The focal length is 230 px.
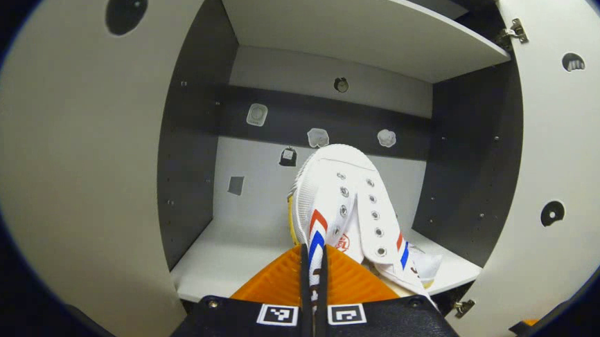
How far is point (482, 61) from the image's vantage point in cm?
25.9

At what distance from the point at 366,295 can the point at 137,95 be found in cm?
18.7

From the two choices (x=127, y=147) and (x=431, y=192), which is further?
(x=431, y=192)

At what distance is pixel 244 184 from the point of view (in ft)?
1.457

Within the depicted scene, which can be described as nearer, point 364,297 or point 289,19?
point 364,297

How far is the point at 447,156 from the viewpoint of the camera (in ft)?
1.320

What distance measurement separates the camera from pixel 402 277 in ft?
0.406

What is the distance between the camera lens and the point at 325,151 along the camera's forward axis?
0.624 feet

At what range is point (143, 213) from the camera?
0.144m

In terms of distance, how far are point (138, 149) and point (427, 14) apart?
37.9cm

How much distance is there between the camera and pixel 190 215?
315 mm

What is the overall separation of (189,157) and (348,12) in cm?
33.4

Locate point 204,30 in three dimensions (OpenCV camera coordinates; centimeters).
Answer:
(-12.5, -18.9, 20.6)

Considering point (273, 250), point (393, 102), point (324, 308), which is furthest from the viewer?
point (393, 102)

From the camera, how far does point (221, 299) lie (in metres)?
0.071

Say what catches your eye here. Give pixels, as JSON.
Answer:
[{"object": "white shoe", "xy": [349, 205]}]

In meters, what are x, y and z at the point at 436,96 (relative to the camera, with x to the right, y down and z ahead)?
(0.332, -0.193, 0.439)

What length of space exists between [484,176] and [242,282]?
0.430m
